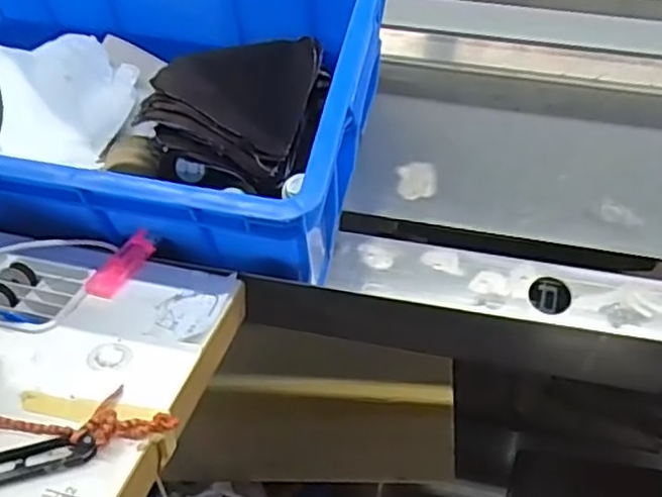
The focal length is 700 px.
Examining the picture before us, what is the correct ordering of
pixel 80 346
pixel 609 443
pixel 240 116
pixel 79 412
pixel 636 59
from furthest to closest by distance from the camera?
pixel 609 443
pixel 636 59
pixel 240 116
pixel 80 346
pixel 79 412

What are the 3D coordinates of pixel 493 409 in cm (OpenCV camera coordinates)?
(25.4, 25.1, 108.6)

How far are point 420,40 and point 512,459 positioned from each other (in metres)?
0.652

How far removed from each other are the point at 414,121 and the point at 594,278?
0.242m

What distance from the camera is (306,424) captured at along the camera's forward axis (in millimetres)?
836

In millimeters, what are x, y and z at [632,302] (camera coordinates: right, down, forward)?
(276, 49, 637)

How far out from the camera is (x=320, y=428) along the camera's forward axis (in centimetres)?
83.4

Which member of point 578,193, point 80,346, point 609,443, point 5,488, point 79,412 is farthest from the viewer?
point 609,443

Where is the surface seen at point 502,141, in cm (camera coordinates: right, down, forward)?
(17.8, -11.1, 72.5)

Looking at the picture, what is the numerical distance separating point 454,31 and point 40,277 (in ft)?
1.853

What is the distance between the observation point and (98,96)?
0.714 m

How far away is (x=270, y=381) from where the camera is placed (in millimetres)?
863

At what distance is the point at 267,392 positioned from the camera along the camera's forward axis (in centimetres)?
84.0

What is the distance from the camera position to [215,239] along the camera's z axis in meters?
0.544

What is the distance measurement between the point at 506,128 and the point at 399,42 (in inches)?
6.92

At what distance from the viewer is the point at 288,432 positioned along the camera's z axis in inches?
32.92

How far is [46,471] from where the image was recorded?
38.2cm

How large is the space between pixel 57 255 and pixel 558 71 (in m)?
0.570

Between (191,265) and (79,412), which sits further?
(191,265)

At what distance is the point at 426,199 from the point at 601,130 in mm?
197

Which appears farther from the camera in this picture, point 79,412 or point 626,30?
point 626,30

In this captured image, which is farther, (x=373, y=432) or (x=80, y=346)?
(x=373, y=432)

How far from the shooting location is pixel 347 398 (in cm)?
83.9
